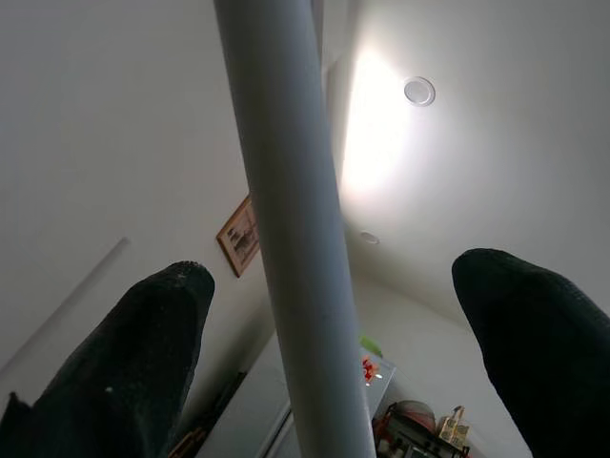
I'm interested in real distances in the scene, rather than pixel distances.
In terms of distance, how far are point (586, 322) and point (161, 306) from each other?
0.076m

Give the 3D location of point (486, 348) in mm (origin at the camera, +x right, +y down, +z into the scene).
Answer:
(40, 27, 87)

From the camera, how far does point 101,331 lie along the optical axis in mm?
67

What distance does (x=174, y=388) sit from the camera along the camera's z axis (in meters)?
0.072

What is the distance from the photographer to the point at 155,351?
68 mm

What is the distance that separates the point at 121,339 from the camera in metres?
0.065

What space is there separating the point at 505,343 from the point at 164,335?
68mm

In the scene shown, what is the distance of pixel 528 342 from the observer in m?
0.073

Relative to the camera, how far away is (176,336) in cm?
7.5

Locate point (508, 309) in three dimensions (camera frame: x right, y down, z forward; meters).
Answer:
(0.040, 0.016, 0.078)

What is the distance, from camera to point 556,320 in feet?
0.224

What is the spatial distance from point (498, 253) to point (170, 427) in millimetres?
79

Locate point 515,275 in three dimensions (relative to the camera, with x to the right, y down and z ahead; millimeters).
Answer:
(42, 9, 79)

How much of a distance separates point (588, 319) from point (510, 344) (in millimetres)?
16

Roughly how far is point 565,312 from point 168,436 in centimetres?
7.3

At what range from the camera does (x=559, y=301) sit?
0.227ft

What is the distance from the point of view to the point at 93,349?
6.3cm
